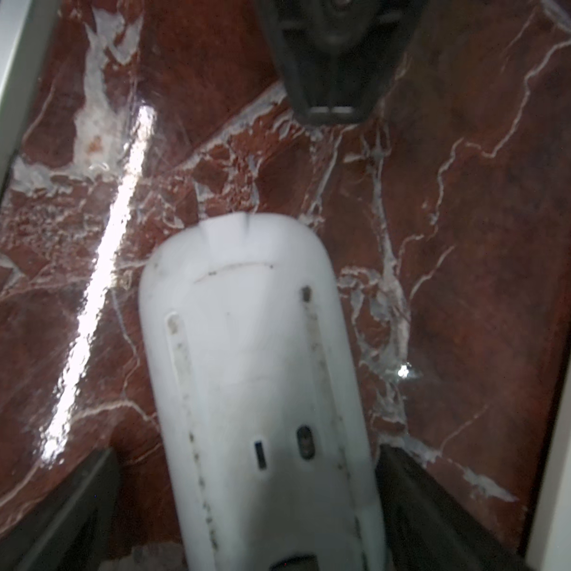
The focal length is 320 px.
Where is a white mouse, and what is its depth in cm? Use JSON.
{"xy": [257, 336], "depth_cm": 7.8}
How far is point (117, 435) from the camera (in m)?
0.099
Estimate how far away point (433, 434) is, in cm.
10.9
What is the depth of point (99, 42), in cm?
10.4
